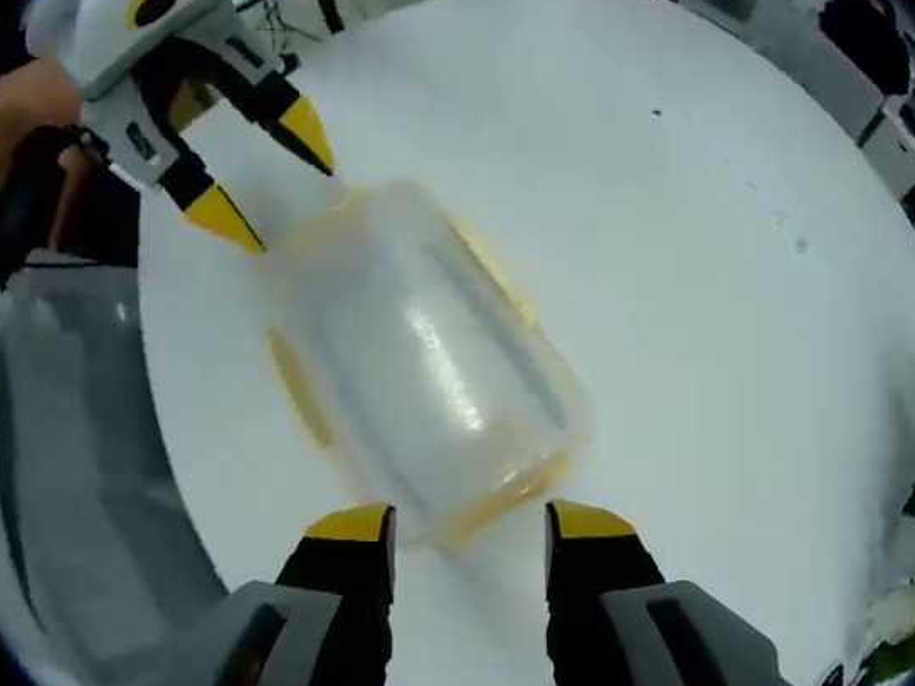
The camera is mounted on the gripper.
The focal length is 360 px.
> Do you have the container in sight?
yes
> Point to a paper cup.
This photo doesn't show any paper cup.
